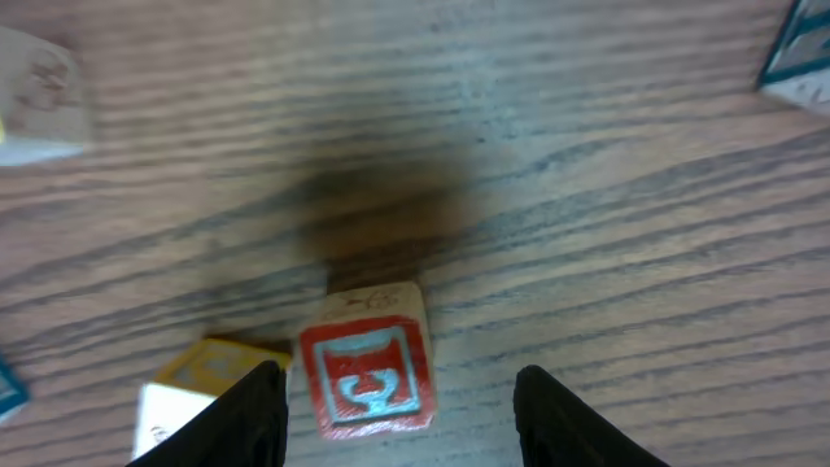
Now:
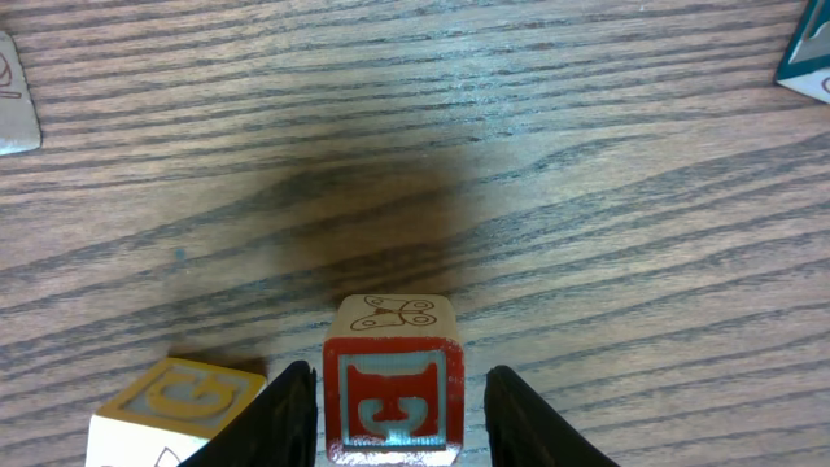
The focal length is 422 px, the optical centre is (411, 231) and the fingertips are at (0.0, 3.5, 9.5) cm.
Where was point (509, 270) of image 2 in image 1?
[513, 260]
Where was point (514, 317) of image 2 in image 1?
[517, 303]
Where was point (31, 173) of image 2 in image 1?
[88, 172]
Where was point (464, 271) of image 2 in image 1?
[473, 261]
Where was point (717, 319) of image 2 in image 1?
[705, 306]
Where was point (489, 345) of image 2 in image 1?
[494, 329]
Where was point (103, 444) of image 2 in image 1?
[157, 409]
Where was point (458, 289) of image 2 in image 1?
[466, 278]
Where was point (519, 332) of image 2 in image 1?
[521, 317]
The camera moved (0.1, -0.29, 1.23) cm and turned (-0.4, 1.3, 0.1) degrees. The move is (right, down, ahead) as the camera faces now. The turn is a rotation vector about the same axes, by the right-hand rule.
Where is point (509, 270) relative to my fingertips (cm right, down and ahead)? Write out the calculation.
Match in image 1: (513, 260)
Lens distortion: small
Corrected for the turn = (513, 260) rotated by (0.4, -1.3, -0.1) degrees = (503, 257)
Disparity in y = 257 − 270 = -13 px
Pixels from centre = 257 − 231 = 26 px
Depth = (focal length × move down − pixels from centre × move ahead) / disparity = (422 × (-0.29) − 26 × 1.23) / (-13) = (-122.38 − 31.98) / (-13) = -154.36 / (-13) = 11.9 cm
Right of the camera = (x − centre x) × depth / focal length = (509 − 411) × 11.9 / 422 = 2.8 cm
Down from the camera = (y − centre y) × depth / focal length = (270 − 231) × 11.9 / 422 = 1.1 cm
From the fingertips = (right, down, depth) − fingertips = (2.8, 1.1, 11.9) − (0.0, 3.5, 9.5) = (2.8, -2.4, 2.4) cm
Would closing now pinch that exact spot? no
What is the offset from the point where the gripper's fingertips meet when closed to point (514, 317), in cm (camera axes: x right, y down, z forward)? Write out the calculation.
Match in image 1: (517, 303)
Lens distortion: small
Corrected for the turn = (517, 303) rotated by (0.4, -1.3, -0.1) degrees = (507, 299)
Disparity in y = 299 − 317 = -18 px
Pixels from centre = 299 − 231 = 68 px
Depth = (focal length × move down − pixels from centre × move ahead) / disparity = (422 × (-0.29) − 68 × 1.23) / (-18) = (-122.38 − 83.64) / (-18) = -206.02 / (-18) = 11.4 cm
Right of the camera = (x − centre x) × depth / focal length = (514 − 411) × 11.4 / 422 = 2.8 cm
Down from the camera = (y − centre y) × depth / focal length = (317 − 231) × 11.4 / 422 = 2.3 cm
From the fingertips = (right, down, depth) − fingertips = (2.8, 2.3, 11.4) − (0.0, 3.5, 9.5) = (2.8, -1.2, 1.9) cm
Would closing now pinch that exact spot? no
